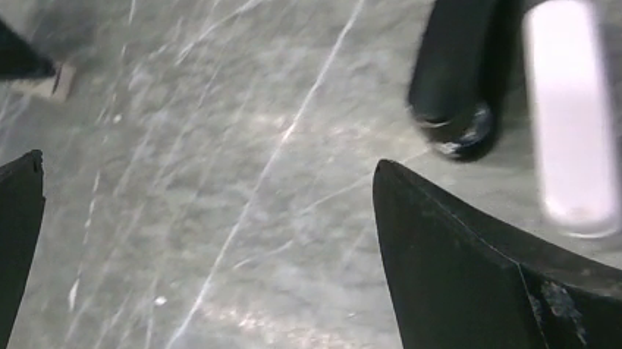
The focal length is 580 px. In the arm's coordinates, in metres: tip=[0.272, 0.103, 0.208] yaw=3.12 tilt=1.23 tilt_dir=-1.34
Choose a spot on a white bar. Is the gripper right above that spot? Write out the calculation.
White bar: at (577, 118)
Spot straight below the gripper: (437, 216)
Error right in the picture ≈ 0.073 m
Error up in the picture ≈ 0.036 m
Picture right, in the arm's axes = (cos(yaw), sin(yaw)) = (cos(3.12), sin(3.12)) = (-1.000, 0.022)
Picture up, in the arm's axes = (-sin(yaw), cos(yaw)) = (-0.022, -1.000)
Move = error right * picture right + error up * picture up = 0.073 * (-1.000, 0.022) + 0.036 * (-0.022, -1.000) = (-0.074, -0.034) m
New position = tip + move = (0.272, 0.103) + (-0.074, -0.034) = (0.198, 0.069) m
Length of the move = sqrt((-0.074)^2 + (-0.034)^2) = 0.081 m
Lined up (within 0.02 m)? 0.081 >= 0.02, so no
